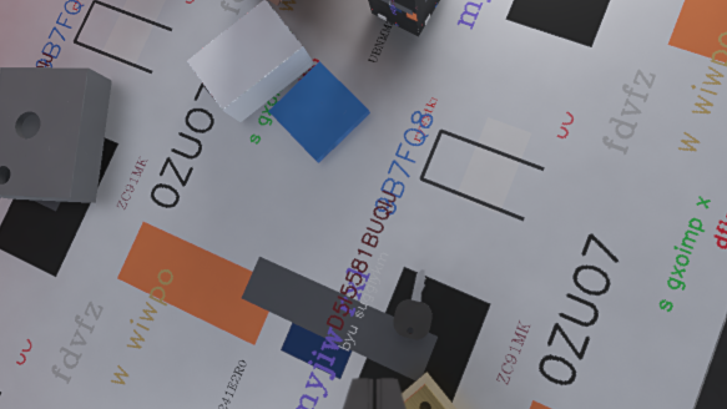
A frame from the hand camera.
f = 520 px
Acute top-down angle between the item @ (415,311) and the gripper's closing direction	78 degrees
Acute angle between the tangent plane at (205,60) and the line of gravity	90 degrees
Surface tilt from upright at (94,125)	0 degrees
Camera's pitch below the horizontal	80 degrees
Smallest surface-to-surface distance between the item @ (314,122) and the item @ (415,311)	3.8 inches
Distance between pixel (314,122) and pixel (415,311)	5.4 inches
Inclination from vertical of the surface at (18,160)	90 degrees
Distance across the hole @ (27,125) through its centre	0.7 inches
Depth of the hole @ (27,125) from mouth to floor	0.2 inches
